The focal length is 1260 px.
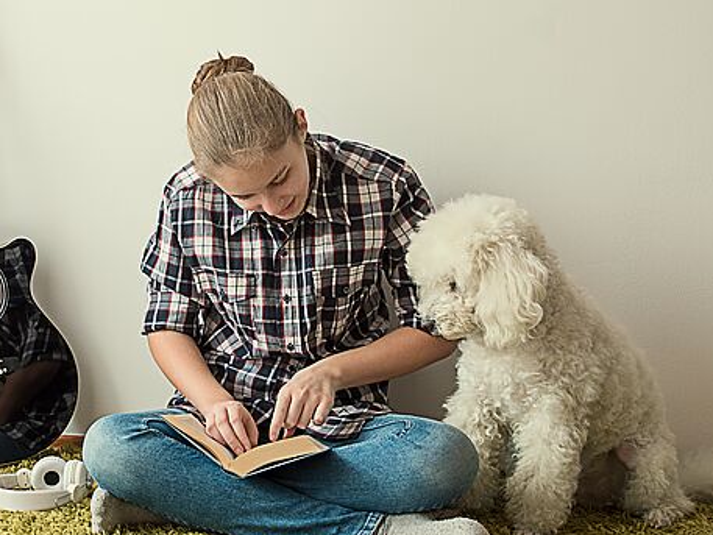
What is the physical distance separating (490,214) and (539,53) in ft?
1.77

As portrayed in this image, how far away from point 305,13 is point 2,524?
116 cm

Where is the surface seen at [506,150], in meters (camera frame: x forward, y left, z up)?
(2.56, -0.30, 0.24)

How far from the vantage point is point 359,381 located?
2.23m

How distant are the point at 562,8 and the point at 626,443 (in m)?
0.85

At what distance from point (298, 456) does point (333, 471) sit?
0.11 metres

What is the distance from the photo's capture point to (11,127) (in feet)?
8.83

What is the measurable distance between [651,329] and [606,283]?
0.13m

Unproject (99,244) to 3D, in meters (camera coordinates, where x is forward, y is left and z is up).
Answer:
(2.71, 0.56, 0.05)

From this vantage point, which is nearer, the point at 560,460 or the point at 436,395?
the point at 560,460

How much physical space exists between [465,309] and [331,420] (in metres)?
0.31

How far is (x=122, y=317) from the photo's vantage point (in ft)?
8.96

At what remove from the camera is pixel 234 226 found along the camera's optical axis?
7.50ft

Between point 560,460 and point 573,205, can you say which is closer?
point 560,460

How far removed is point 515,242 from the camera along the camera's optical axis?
2.10m

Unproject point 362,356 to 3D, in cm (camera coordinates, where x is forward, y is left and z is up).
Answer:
(224, -1, -16)

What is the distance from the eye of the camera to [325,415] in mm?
2157

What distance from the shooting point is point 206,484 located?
6.85ft

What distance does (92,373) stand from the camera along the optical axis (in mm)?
2758

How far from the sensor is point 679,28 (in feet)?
8.12
